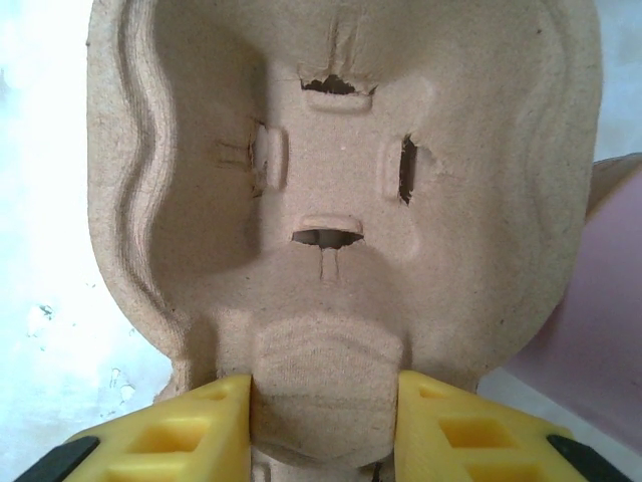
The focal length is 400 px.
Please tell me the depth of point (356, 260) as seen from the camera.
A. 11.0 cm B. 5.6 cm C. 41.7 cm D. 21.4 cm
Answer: A
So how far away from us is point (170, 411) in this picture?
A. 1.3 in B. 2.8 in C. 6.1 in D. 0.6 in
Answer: B
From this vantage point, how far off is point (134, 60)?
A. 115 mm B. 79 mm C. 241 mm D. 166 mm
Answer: B
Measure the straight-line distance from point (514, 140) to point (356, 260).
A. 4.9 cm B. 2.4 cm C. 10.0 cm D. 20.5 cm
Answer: A
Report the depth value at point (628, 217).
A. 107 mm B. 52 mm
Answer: A
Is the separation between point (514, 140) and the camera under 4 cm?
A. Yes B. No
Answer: B
